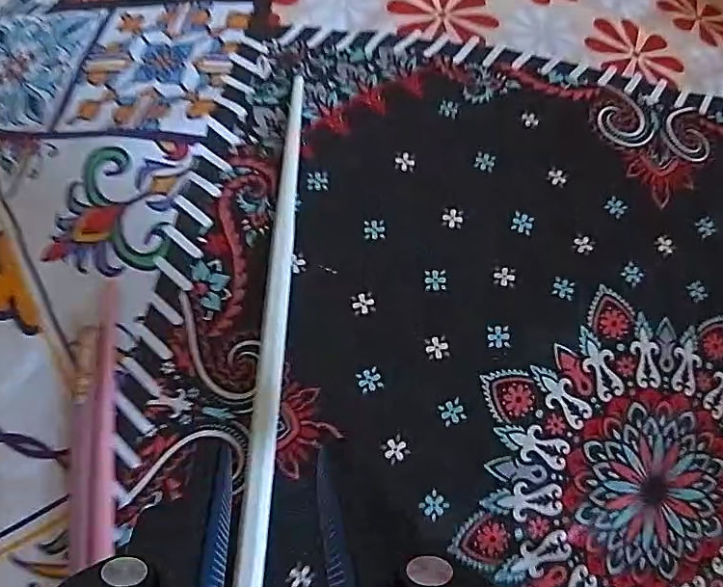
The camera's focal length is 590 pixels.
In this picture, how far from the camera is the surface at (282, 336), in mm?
About 151 millimeters.

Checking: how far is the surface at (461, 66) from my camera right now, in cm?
About 18.9 centimeters.

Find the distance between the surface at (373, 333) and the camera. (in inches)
About 6.1 inches.

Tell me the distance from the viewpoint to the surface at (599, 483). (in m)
About 0.139 meters.

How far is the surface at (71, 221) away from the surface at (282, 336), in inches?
About 3.1 inches.

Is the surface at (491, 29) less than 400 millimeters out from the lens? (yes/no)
Yes.

